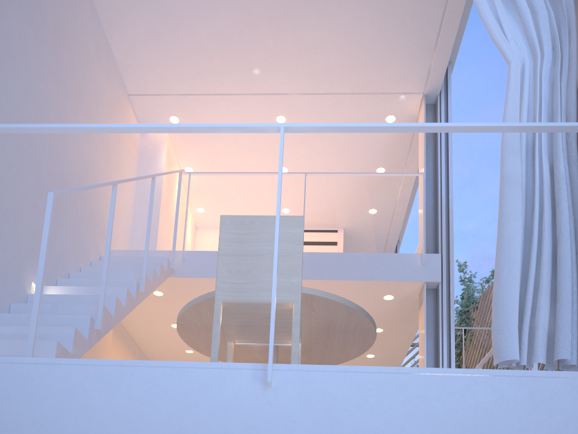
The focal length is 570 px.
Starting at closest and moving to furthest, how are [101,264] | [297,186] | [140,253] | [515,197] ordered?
[515,197], [101,264], [140,253], [297,186]

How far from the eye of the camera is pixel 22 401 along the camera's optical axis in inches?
40.2

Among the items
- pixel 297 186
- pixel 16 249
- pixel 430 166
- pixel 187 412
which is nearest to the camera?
pixel 187 412

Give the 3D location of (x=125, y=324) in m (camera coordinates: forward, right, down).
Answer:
(3.82, -1.09, 0.66)

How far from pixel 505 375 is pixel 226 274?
0.63 m

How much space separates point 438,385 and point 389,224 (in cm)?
394

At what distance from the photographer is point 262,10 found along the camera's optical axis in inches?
137

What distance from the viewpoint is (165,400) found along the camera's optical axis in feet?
3.32

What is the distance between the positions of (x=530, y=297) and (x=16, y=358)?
3.42 feet

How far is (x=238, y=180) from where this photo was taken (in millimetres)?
4538

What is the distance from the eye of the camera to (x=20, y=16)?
2.61 metres

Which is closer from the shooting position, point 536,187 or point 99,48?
point 536,187

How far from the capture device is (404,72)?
375cm

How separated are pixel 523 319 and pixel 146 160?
320cm

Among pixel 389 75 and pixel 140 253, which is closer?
pixel 140 253

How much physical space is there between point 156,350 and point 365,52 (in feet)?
7.51

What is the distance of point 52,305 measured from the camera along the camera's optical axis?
2174mm

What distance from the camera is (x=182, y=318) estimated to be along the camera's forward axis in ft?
5.49

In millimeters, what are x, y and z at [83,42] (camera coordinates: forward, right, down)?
(3267, -993, -776)

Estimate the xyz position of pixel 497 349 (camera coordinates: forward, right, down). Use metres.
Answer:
(1.16, 0.43, 0.25)

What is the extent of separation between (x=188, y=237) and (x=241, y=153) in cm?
81

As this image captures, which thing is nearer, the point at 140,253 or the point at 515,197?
the point at 515,197

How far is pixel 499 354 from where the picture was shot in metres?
1.15
